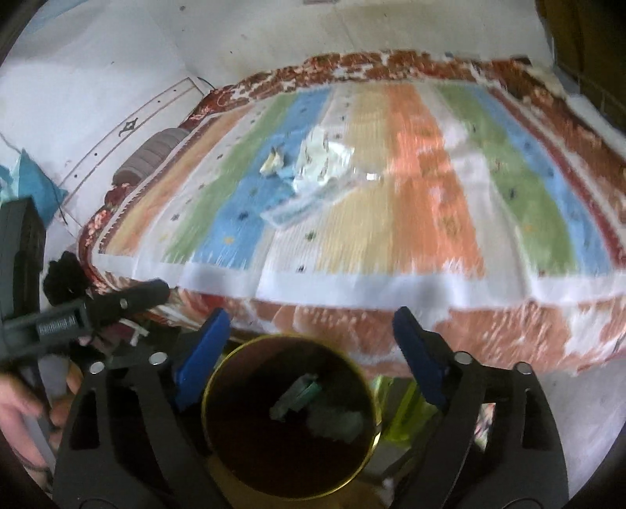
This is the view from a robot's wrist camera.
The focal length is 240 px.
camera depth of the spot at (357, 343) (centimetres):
27
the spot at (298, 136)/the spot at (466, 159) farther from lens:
spot at (298, 136)
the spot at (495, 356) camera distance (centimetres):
20
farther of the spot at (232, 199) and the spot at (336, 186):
spot at (232, 199)
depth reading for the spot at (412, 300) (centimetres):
24
